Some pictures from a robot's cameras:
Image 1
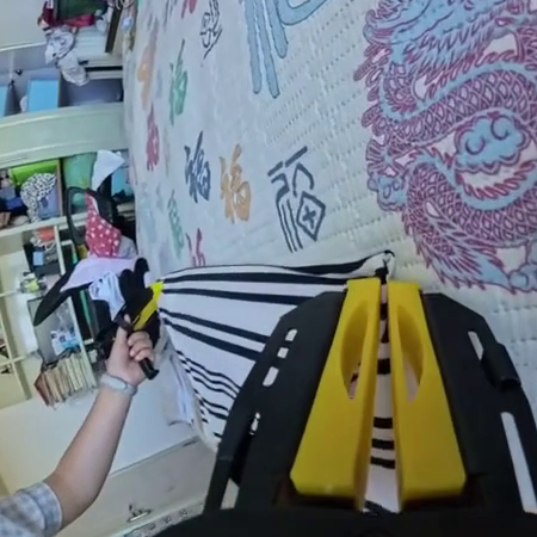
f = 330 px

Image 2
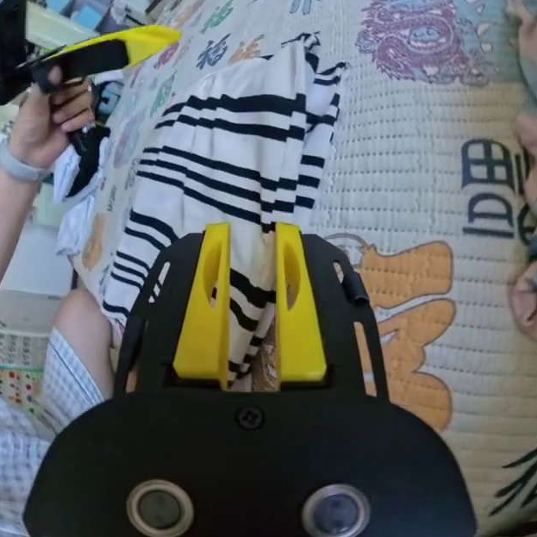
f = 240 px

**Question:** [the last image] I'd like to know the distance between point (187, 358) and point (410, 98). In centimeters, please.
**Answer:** About 19.3 centimeters.

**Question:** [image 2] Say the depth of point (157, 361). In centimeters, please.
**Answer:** 6.3 centimeters.

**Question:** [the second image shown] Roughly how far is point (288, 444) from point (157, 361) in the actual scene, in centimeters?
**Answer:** Around 4.1 centimeters, point to point.

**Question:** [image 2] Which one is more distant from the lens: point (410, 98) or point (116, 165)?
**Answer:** I'd go with point (116, 165).

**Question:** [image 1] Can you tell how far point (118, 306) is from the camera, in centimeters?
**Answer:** 79.4 centimeters, roughly.

